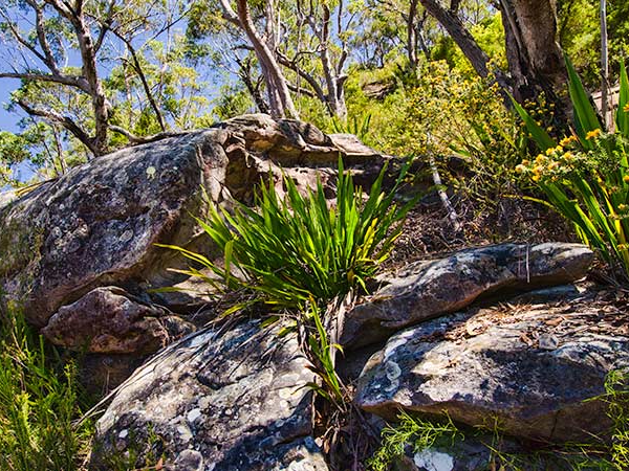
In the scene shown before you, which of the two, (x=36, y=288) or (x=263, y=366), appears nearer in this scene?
(x=263, y=366)

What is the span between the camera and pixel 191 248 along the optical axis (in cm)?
301

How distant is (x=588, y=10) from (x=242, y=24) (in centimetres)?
1292

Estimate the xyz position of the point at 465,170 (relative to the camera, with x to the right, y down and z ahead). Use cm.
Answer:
(135, -59, 392)

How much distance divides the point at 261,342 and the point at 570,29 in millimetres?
15425

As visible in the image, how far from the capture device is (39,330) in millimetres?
2856

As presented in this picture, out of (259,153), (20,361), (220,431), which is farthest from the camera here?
(259,153)

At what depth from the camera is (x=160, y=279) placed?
9.47ft

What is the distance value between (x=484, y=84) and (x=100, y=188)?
3029 mm

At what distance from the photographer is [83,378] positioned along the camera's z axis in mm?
2655

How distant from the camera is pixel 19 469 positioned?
1.76 m

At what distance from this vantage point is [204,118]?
504 inches

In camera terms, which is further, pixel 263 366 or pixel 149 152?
pixel 149 152

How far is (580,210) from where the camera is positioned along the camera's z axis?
85.8 inches

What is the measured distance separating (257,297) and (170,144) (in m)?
1.47

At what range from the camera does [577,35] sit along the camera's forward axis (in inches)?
526

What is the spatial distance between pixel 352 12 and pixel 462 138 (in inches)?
584

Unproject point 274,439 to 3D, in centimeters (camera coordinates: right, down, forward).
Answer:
(-17, 84, 177)

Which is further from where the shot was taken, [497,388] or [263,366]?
[263,366]

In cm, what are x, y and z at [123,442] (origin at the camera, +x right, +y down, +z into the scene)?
(-88, 95, 194)

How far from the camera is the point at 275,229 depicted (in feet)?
8.16

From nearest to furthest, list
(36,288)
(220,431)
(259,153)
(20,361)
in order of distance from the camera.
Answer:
(220,431)
(20,361)
(36,288)
(259,153)

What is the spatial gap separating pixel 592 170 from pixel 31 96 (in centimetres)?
2086
